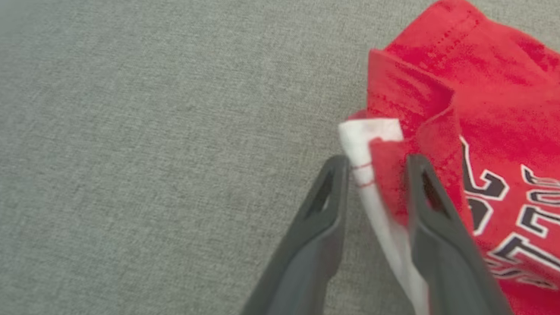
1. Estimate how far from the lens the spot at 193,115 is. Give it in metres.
~0.181 m.
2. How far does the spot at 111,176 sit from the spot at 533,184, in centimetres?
~16.4 cm.
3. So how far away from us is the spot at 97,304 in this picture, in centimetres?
~14.8 cm.
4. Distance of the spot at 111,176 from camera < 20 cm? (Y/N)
Y.
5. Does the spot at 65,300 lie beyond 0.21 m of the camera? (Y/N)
N.
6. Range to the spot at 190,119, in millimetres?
~180 mm.
